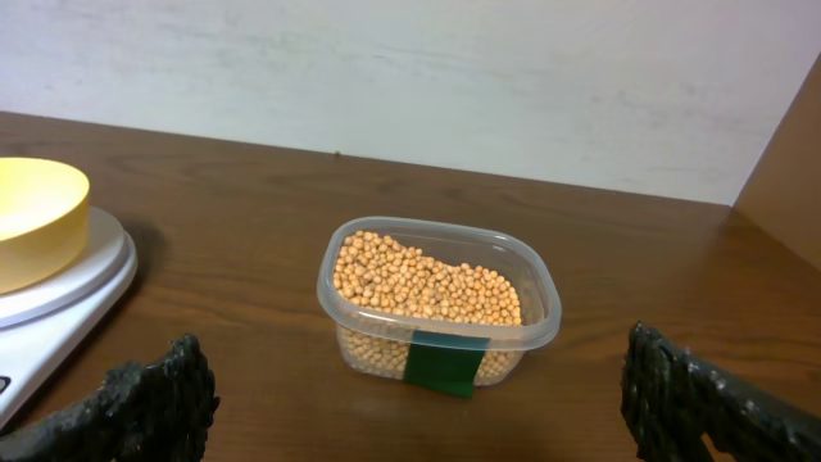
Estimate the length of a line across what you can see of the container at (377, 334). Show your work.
Physical size ≈ 15.1 cm
Edges: (316, 290), (560, 314)
Apparent size = √((560 − 316)² + (314 − 290)²) = 245 px
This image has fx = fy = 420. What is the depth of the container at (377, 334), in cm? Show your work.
Depth = focal length × physical size ÷ apparent size = 420 × 15.1 ÷ 245 = 25.9 cm
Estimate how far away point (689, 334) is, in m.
0.376
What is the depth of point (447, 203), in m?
0.523
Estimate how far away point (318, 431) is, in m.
0.248
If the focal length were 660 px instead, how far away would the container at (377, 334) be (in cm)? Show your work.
Depth = focal length × physical size ÷ apparent size = 660 × 15.1 ÷ 245 = 40.7 cm
